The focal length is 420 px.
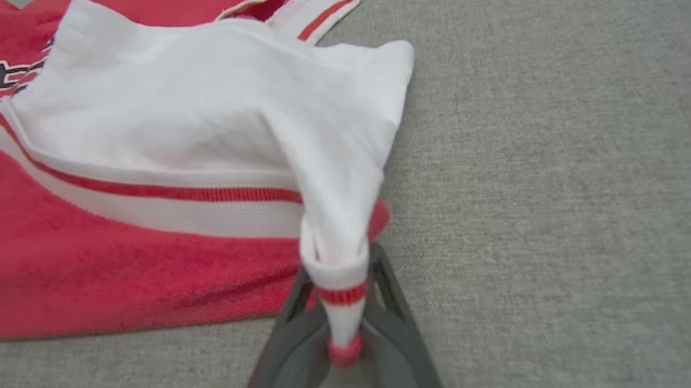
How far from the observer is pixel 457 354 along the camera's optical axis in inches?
3.81

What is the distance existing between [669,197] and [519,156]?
1.58 inches

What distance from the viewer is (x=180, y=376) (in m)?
0.105

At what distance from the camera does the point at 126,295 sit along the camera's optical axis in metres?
0.114

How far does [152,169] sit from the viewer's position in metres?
0.117

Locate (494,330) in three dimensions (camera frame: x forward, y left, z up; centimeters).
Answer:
(9.9, -3.5, -3.2)

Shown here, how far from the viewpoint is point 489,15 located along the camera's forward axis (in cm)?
18.4

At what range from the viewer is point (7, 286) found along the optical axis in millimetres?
119

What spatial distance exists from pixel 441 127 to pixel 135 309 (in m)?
0.108

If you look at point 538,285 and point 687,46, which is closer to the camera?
point 538,285

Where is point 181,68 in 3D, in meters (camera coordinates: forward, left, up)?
(0.139, 0.054, 0.041)

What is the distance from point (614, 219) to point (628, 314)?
27 mm

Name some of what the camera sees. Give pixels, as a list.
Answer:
- white sleeve cuff [340,280]

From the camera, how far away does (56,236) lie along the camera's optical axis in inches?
4.89

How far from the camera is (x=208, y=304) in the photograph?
4.41 inches

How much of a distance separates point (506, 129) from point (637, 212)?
0.044 m

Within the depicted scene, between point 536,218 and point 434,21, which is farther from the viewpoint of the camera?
point 434,21

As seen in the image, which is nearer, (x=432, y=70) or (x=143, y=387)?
(x=143, y=387)
